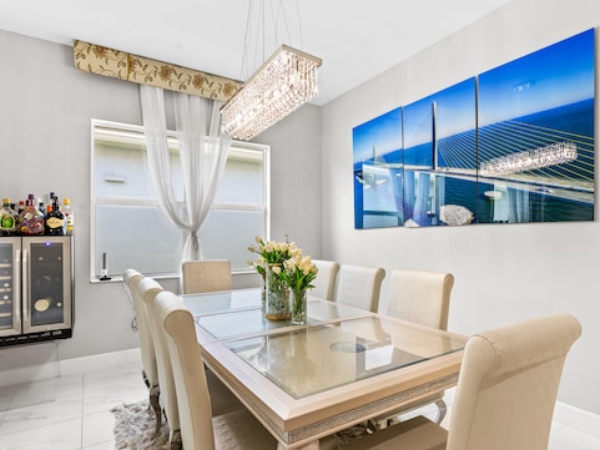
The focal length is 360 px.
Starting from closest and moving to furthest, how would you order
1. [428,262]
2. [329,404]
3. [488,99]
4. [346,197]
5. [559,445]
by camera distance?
[329,404] < [559,445] < [488,99] < [428,262] < [346,197]

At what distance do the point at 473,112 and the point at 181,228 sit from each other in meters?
2.84

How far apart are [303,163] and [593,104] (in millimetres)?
3019

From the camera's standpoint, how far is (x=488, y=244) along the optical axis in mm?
2560

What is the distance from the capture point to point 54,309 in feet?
9.68

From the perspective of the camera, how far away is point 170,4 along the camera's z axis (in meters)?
2.71

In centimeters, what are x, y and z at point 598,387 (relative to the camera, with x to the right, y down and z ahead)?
(174, 95, 194)

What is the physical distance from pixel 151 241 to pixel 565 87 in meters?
3.64

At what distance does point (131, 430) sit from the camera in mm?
2219

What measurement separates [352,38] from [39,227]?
2.90m

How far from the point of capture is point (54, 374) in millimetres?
3173

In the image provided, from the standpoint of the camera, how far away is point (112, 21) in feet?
9.73

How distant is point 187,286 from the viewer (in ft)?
10.2

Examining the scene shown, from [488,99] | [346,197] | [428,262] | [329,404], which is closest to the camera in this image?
[329,404]

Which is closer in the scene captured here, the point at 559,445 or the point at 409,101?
the point at 559,445

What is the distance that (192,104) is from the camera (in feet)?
12.6

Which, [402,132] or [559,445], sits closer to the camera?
[559,445]

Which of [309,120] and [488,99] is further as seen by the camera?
[309,120]

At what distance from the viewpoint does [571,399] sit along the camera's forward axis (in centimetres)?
207

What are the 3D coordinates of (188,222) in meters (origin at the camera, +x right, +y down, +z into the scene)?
(-1.10, -0.02, 3.76)

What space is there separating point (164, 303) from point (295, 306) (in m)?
0.85

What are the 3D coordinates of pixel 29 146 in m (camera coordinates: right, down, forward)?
(-2.22, -0.64, 3.22)

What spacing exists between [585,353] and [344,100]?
334cm
